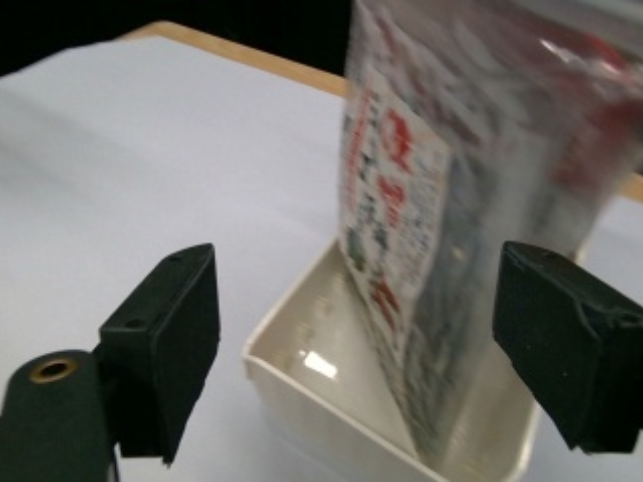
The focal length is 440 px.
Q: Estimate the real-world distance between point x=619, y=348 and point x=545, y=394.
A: 1.9 centimeters
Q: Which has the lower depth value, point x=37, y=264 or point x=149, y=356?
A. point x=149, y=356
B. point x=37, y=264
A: A
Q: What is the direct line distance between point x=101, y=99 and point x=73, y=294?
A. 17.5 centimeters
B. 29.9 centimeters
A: B
